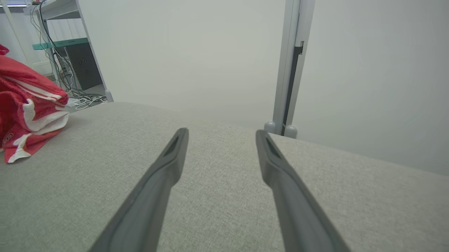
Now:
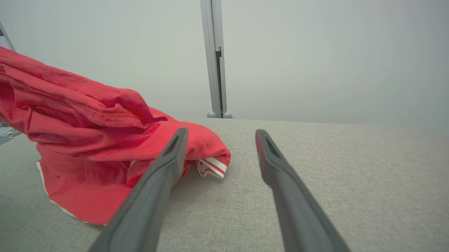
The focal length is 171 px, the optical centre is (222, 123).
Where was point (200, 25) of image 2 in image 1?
[282, 11]
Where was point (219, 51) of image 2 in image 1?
[299, 46]
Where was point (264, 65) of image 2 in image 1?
[362, 73]
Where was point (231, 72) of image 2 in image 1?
[310, 77]
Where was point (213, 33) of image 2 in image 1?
[296, 23]
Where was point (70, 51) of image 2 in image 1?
[134, 35]
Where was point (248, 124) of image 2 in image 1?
[347, 161]
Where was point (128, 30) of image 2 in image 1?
[194, 14]
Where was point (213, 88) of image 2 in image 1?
[281, 93]
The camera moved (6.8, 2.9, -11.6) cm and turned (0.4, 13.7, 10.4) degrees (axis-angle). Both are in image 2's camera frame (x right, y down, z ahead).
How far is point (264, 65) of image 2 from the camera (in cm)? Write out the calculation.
Same point in image 1: (362, 73)
Lens distortion: too large to triangulate
Depth ≈ 59.4 cm
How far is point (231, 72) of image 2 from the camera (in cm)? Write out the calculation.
Same point in image 1: (310, 77)
Lens distortion: small
With the camera's turn undone = (310, 77) rotated by (-0.4, -13.7, -10.4) degrees = (255, 72)
Parallax in x = 255 − 231 = 24 px
Pixels from centre = 255 − 222 = 33 px
Depth = (focal length × move right − pixels from centre × move ahead) ÷ parallax = (171 × 6.8 − 33 × (-11.6)) ÷ 24 = (1162.8 − (-382.8)) ÷ 24 = 1545.6 ÷ 24 = 64.4 cm
